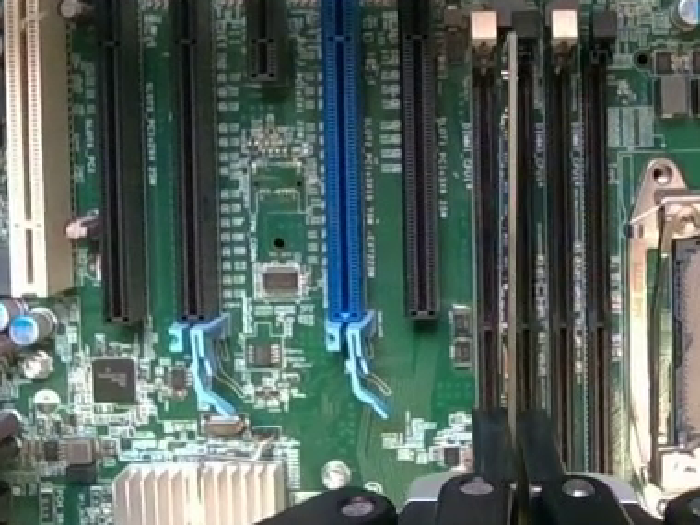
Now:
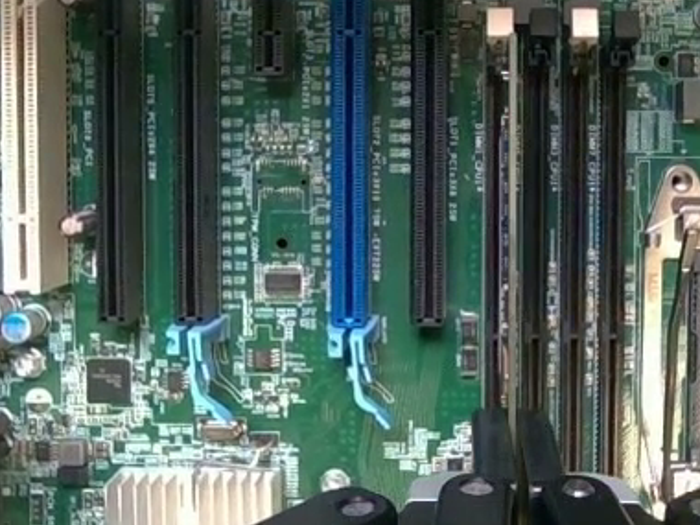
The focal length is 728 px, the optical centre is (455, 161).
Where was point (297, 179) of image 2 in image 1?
[292, 181]
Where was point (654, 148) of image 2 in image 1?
[636, 142]
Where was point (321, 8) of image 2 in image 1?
[312, 15]
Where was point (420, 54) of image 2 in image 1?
[408, 58]
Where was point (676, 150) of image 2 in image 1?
[657, 144]
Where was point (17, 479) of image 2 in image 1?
[27, 479]
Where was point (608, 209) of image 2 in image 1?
[593, 202]
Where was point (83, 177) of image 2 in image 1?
[86, 184]
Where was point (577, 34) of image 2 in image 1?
[558, 34]
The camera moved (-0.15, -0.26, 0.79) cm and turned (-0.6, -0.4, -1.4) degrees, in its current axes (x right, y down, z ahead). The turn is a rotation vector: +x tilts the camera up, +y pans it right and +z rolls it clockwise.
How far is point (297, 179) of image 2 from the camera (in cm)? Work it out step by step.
Match in image 1: (292, 181)
Lens distortion: small
Corrected for the turn = (292, 181) rotated by (0.6, 0.4, 1.4) degrees = (297, 169)
Shift in y = 169 - 179 = -10 px
Pixels from centre = 169 - 161 = 8 px
Depth = (focal length × move down - pixels from centre × move ahead) / shift = (728 × (-0.26) - 8 × 0.79) / (-10) = (-189.28 - 6.32) / (-10) = -195.6 / (-10) = 19.6 cm
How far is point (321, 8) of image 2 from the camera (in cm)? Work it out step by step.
Match in image 1: (312, 15)
Lens distortion: small
Corrected for the turn = (312, 15) rotated by (0.6, 0.4, 1.4) degrees = (321, 4)
Shift in y = 4 - 8 = -4 px, too small to triangulate
Estimated depth ≈ 19.5 cm
